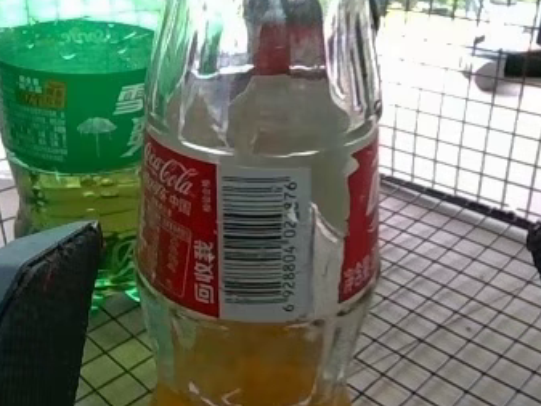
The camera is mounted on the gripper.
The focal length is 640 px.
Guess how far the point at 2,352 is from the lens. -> 6 centimetres
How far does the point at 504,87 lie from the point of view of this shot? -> 53 centimetres
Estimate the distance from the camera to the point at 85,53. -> 18 centimetres
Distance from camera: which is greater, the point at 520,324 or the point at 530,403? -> the point at 520,324
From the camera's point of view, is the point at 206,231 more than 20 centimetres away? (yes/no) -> no
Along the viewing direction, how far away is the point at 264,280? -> 13 centimetres
